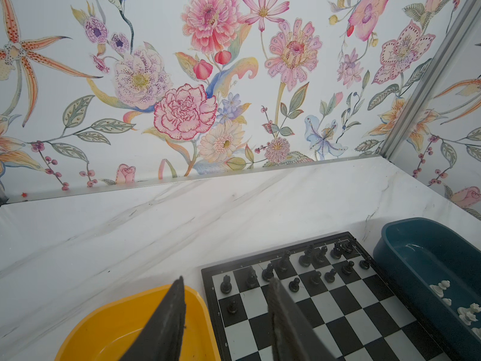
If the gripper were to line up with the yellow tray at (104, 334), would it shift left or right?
Left, as far as I can tell.
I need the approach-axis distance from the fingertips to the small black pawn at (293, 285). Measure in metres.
0.155m or so.
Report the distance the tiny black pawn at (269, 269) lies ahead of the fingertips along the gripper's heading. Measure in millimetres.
168mm forward.
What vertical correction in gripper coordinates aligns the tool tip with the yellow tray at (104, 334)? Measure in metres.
It's 0.195m down.
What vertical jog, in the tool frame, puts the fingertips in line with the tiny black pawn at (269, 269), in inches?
You'd move 7.4in down.
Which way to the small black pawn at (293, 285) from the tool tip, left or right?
Right, I think.
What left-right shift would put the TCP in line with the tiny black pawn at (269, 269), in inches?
Just about 2.8in right.
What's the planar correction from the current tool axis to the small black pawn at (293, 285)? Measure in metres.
You'd move 0.109m right and 0.206m down.
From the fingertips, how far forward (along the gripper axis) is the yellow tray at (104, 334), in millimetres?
The yellow tray at (104, 334): 86mm.
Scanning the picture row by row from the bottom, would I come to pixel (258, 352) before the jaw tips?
Yes.
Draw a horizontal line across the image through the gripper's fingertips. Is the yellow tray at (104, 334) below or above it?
In the image, the yellow tray at (104, 334) is below the gripper's fingertips.
